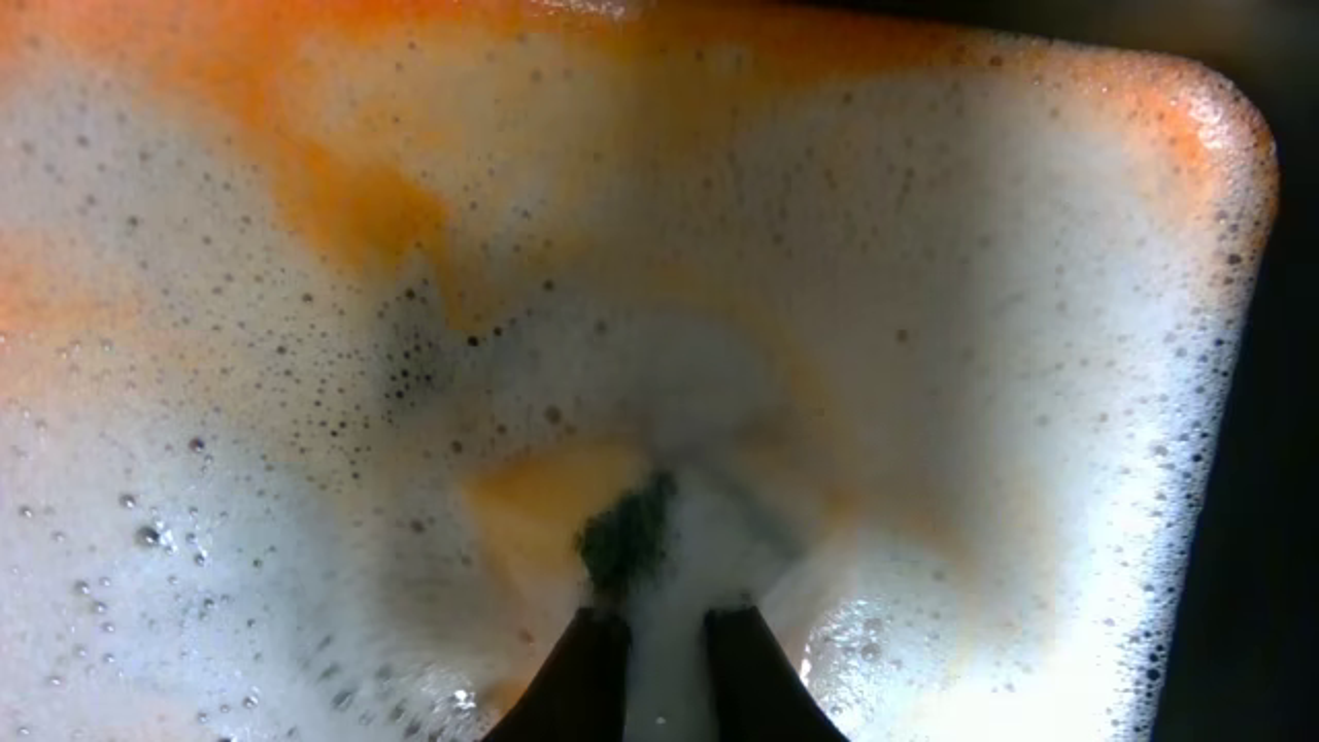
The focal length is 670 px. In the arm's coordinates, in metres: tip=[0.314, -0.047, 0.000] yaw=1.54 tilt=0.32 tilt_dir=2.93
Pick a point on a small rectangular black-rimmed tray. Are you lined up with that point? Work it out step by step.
Small rectangular black-rimmed tray: pixel (1216, 248)
Going straight down, the gripper lands at: (658, 609)
Error right in the picture ≈ 0.071 m
Error up in the picture ≈ 0.051 m
Picture right, in the arm's axes = (cos(yaw), sin(yaw)) = (cos(1.54), sin(1.54)) = (0.031, 1.000)
Picture up, in the arm's axes = (-sin(yaw), cos(yaw)) = (-1.000, 0.031)
Move = error right × picture right + error up × picture up = 0.071 × (0.031, 1.000) + 0.051 × (-1.000, 0.031) = (-0.049, 0.073) m
Goal = tip + move = (0.314, -0.047) + (-0.049, 0.073) = (0.265, 0.026) m
Length of the move = √((-0.049)² + 0.073²) = 0.088 m
Lined up (within 0.02 m)? 0.088 ≥ 0.02, so no
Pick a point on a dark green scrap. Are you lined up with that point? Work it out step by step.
Dark green scrap: pixel (623, 534)
Going straight down, the gripper lands at: (658, 609)
Error right in the picture ≈ -0.004 m
Error up in the picture ≈ 0.014 m
Picture right, in the arm's axes = (cos(yaw), sin(yaw)) = (cos(1.54), sin(1.54)) = (0.031, 1.000)
Picture up, in the arm's axes = (-sin(yaw), cos(yaw)) = (-1.000, 0.031)
Move = error right × picture right + error up × picture up = -0.004 × (0.031, 1.000) + 0.014 × (-1.000, 0.031) = (-0.014, -0.004) m
Goal = tip + move = (0.314, -0.047) + (-0.014, -0.004) = (0.300, -0.051) m
Length of the move = √((-0.014)² + (-0.004)²) = 0.015 m
Lined up (within 0.02 m)? 0.015 < 0.02, so yes
